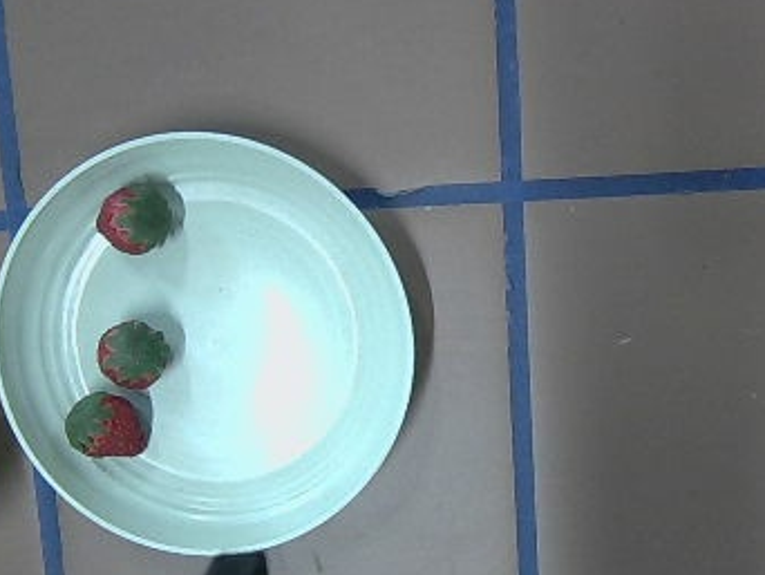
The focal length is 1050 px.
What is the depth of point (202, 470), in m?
0.510
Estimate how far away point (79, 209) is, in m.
0.483
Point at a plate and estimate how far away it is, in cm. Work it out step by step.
Location: (327, 372)
Edges: (48, 191), (354, 498)
Size in the image = sqrt((354 - 48)^2 + (498 - 191)^2) = 433 px
Actual size: about 19.8 cm
Depth = focal length * actual size / size in the image = 1050 * 19.8 / 433 = 48.0 cm
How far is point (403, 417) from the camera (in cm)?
50.8
